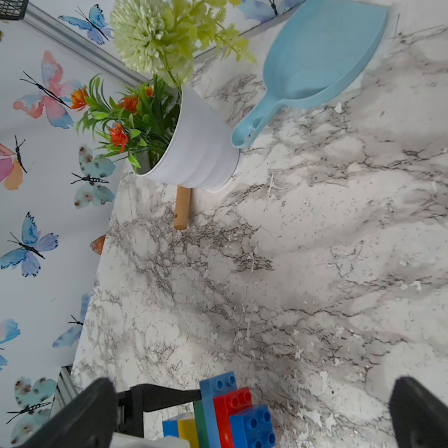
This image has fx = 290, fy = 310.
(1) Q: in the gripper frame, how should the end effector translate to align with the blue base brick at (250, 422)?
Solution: right 0.003 meters, down 0.153 meters
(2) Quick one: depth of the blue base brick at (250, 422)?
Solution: 0.241 meters
